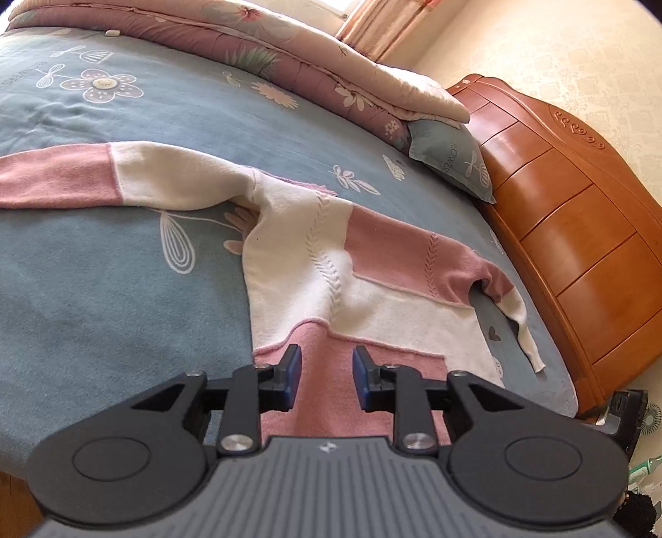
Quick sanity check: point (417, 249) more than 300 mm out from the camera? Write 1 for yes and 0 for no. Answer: 1
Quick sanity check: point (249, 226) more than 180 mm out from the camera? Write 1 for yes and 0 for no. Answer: 1
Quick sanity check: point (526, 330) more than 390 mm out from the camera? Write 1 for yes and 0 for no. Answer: 1
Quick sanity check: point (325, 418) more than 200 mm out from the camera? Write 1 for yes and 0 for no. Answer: 1
